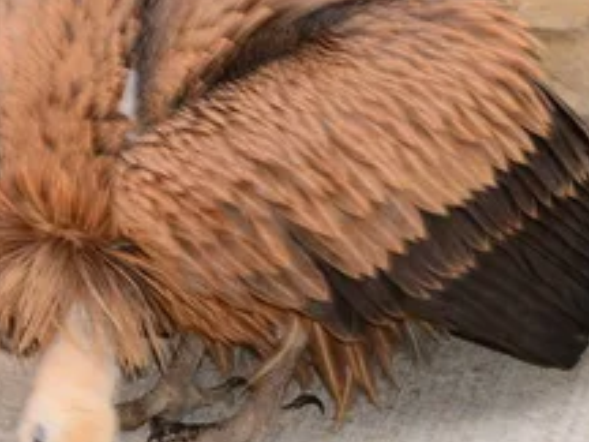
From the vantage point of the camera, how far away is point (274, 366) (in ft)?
13.6

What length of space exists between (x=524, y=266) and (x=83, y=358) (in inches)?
30.8

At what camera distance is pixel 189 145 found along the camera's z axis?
384 centimetres

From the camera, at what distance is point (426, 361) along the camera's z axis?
179 inches

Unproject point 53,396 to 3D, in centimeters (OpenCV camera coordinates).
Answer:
(-38, 28, 393)

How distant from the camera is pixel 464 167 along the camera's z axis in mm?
4080

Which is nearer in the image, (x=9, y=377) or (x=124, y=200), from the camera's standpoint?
(x=124, y=200)

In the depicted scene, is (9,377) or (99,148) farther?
(9,377)

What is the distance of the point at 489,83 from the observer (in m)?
4.12

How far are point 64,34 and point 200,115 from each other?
299mm

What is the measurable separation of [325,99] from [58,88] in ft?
1.41

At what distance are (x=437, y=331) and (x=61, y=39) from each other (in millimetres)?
929

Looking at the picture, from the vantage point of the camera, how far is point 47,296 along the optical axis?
156 inches

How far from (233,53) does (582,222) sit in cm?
73

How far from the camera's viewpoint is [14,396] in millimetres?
4528

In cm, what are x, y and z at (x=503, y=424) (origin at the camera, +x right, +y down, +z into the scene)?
(36, 35, 429)

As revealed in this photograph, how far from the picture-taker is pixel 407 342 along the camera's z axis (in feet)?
14.6

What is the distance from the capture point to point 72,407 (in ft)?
12.8

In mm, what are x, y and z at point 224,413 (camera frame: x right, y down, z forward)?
(-126, 346, 4454)

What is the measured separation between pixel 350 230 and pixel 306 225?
0.09m
